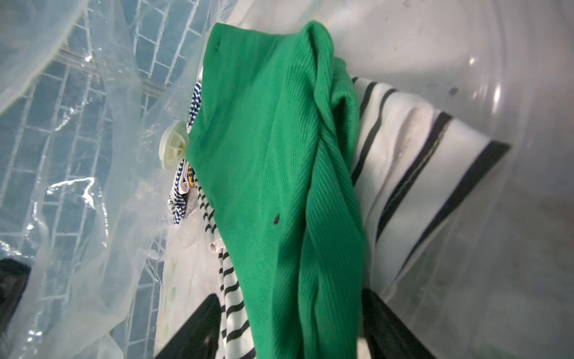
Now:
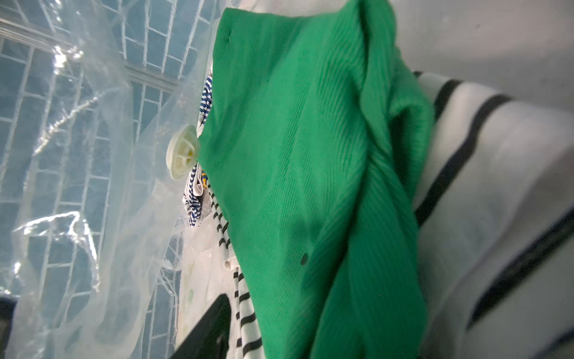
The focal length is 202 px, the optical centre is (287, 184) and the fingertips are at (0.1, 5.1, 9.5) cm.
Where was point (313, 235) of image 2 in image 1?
[285, 199]
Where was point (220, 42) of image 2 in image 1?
[210, 51]
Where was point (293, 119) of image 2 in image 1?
[271, 113]
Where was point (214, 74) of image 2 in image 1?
[204, 78]
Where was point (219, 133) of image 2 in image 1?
[207, 131]
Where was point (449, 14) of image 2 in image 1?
[379, 40]
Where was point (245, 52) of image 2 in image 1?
[232, 61]
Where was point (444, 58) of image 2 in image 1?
[377, 71]
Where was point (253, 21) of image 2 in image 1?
[239, 35]
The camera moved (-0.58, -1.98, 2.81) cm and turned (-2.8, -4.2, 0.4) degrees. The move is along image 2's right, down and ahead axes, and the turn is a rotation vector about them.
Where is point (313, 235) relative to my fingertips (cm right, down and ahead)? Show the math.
Same point in image 1: (285, 199)
Lens distortion: small
With the camera's turn undone = (285, 199) rotated by (2.8, 4.2, -0.4) degrees = (300, 189)
Disparity in y = 189 - 235 = -46 px
Pixels from centre = 189 - 184 = 5 px
Depth = (focal length · move down - pixels from centre · move ahead) / disparity = (202 · (-1.98) - 5 · 2.81) / (-46) = (-399.96 - 14.05) / (-46) = -414.01 / (-46) = 9.0 cm
Right of the camera ≈ 1.2 cm
Down from the camera ≈ 2.1 cm
From the fingertips = (right, down, depth) - fingertips = (1.2, 2.1, 9.0) - (0.1, 5.1, 9.5) = (1.1, -3.0, -0.5) cm
Between the fingers? no
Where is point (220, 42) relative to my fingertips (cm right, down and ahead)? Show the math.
Same point in image 1: (210, 51)
Lens distortion: small
With the camera's turn undone = (210, 51) rotated by (2.8, 4.2, -0.4) degrees = (223, 41)
Disparity in x = 223 - 220 = 3 px, too small to triangulate
Estimated depth ≈ 20.5 cm
Right of the camera ≈ -6.9 cm
Down from the camera ≈ -13.4 cm
From the fingertips = (right, down, depth) - fingertips = (-6.9, -13.4, 20.5) - (0.1, 5.1, 9.5) = (-7.0, -18.5, 11.0) cm
Between the fingers? no
